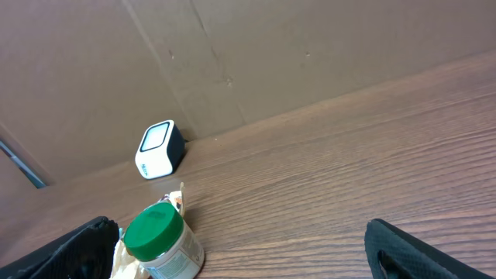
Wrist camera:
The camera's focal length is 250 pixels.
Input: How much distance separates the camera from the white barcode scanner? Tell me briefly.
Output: About 557 millimetres from the camera.
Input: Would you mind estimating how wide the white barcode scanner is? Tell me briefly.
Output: Approximately 120 millimetres.
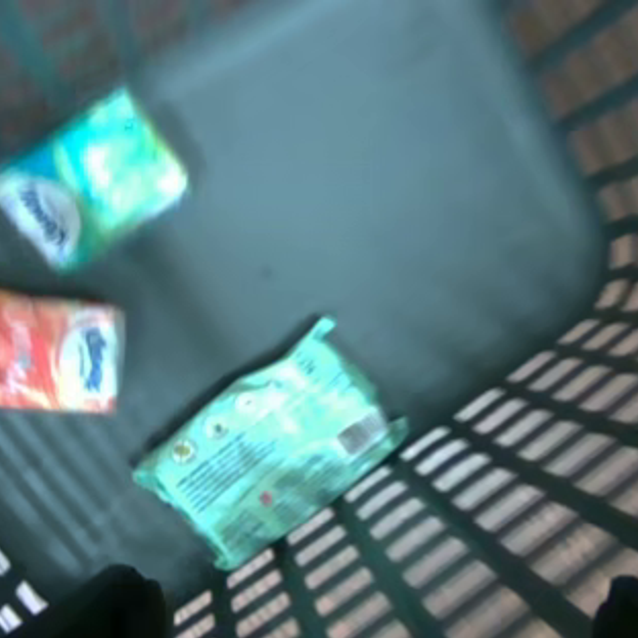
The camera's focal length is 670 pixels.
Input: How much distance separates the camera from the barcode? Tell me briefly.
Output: About 350 millimetres from the camera.
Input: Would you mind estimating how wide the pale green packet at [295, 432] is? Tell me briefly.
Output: Approximately 77 millimetres.
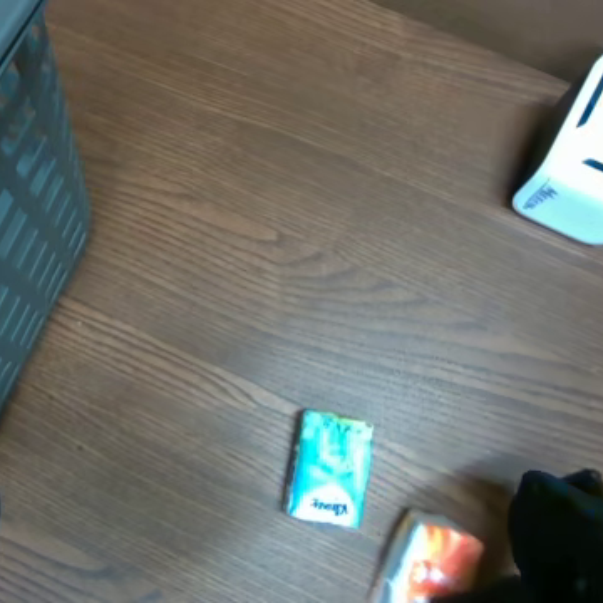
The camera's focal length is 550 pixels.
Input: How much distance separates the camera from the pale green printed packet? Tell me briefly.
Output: About 387 millimetres from the camera.
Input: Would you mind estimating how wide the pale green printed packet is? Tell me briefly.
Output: Approximately 52 millimetres.
